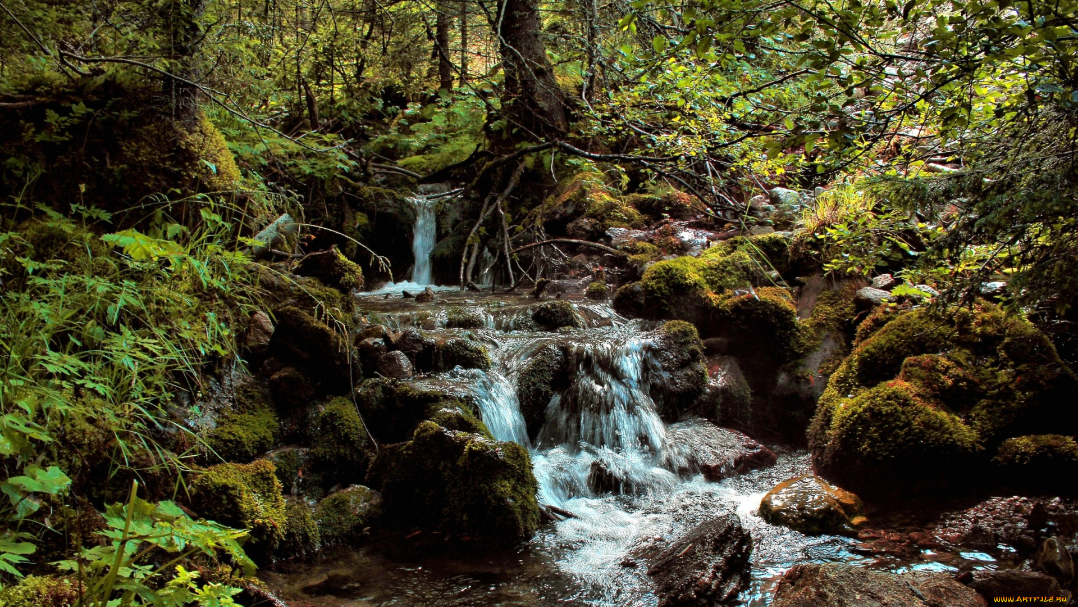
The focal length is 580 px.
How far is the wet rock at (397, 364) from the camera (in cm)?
546.5
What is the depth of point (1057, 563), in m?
3.28
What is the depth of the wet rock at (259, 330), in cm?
503.9
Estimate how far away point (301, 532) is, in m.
3.84
